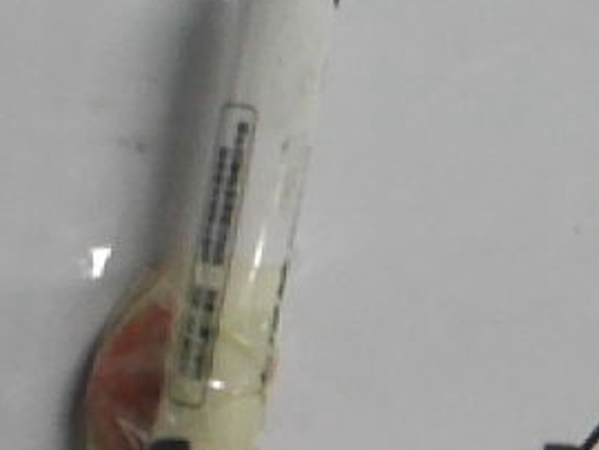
more distant: the spot at (509, 74) or the spot at (38, 49)	the spot at (509, 74)
the spot at (398, 131) distance from viewpoint	19.7cm
the spot at (311, 191) / the spot at (413, 56) distance	3.1cm
